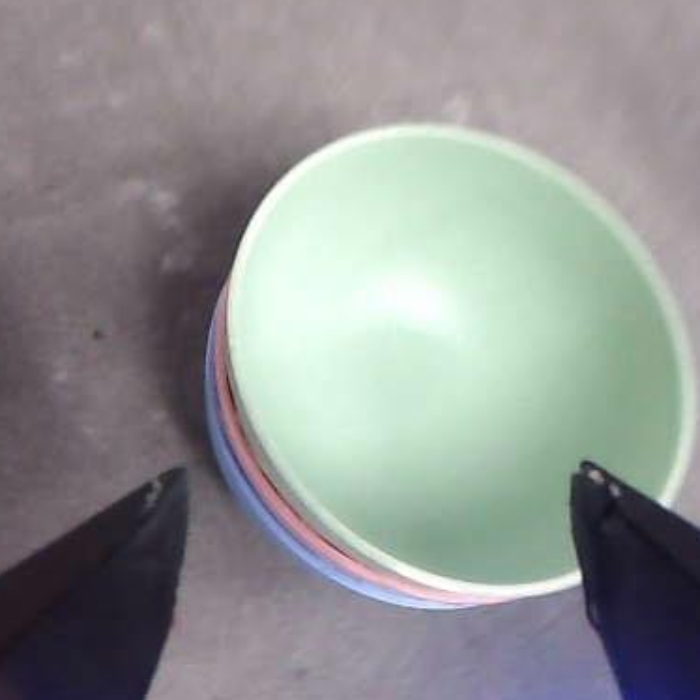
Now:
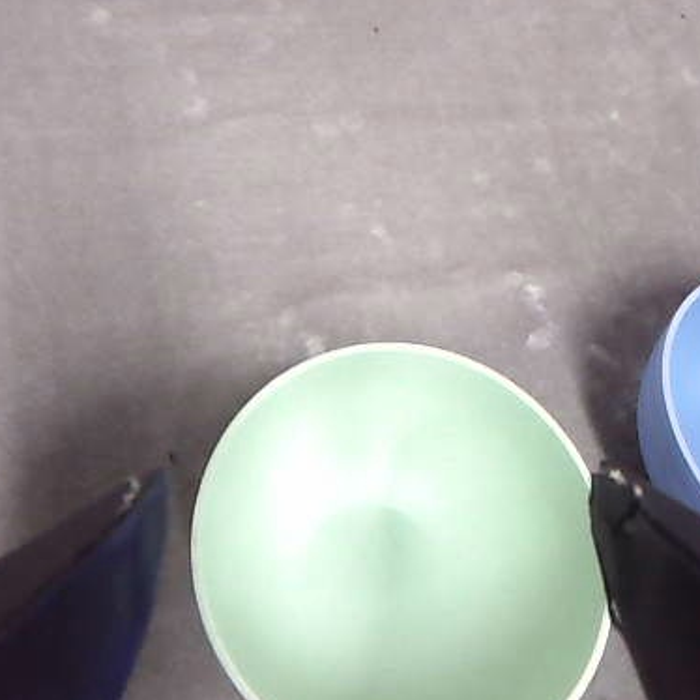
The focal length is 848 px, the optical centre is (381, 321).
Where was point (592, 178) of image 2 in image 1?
[219, 44]
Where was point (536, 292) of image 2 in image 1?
[165, 201]
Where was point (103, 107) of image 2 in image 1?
out of view
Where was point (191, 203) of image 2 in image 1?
out of view
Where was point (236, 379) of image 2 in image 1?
out of view
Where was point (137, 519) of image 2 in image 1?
on the gripper
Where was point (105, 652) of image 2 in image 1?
on the gripper
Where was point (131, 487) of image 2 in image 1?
on the gripper
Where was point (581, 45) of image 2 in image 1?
out of view
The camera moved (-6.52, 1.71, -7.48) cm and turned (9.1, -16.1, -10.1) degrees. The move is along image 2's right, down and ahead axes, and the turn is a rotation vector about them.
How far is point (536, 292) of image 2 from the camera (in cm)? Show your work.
Match in image 1: (165, 201)
Lens distortion: small
With the camera's turn undone = (165, 201) rotated by (-9.1, 16.1, 10.1) degrees = (420, 324)
Parallax in x = 420 - 536 = -116 px
Pixels from centre = 420 - 381 = 39 px
Depth = (focal length × move right - pixels from centre × move ahead) / parallax = (848 × (-6.52) - 39 × (-7.48)) / (-116) = (-5528.96 - (-291.72)) / (-116) = -5237.24 / (-116) = 45.1 cm
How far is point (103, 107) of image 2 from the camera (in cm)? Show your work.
Match in image 1: out of view, so can't triangulate
Depth by eye ≈ 45.8 cm
